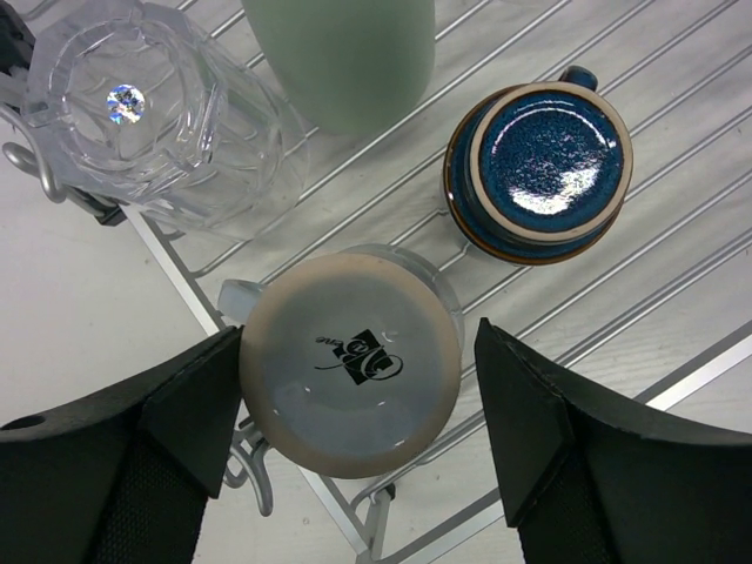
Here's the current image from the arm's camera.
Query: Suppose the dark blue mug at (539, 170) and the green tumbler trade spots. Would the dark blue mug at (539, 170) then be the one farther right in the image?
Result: no
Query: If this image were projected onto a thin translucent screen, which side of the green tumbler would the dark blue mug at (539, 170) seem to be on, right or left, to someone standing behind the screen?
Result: left
